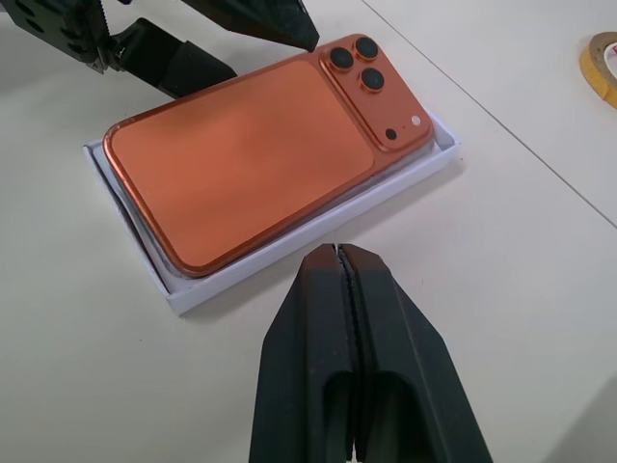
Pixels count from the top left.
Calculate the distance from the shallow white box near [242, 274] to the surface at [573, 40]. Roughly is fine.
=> 36 cm.
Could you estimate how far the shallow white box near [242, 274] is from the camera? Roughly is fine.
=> 17 cm.
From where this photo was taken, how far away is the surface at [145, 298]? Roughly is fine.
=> 17 cm.
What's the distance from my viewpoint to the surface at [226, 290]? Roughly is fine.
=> 17 cm.
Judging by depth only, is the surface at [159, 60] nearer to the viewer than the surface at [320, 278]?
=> No.
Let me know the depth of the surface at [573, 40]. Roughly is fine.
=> 33 cm.
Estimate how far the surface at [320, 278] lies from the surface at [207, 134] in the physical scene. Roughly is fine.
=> 12 cm.
